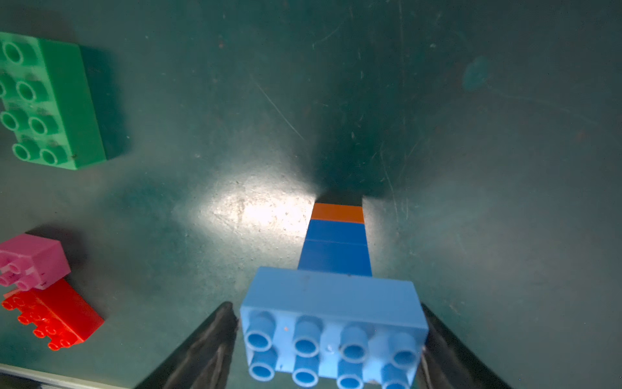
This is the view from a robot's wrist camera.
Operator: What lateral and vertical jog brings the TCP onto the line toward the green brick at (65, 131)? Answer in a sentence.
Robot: Before approaching the green brick at (65, 131), the arm must first move 14.2cm left and 6.1cm up.
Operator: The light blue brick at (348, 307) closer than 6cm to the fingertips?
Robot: yes
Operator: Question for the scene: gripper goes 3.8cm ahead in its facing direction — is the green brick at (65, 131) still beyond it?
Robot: yes
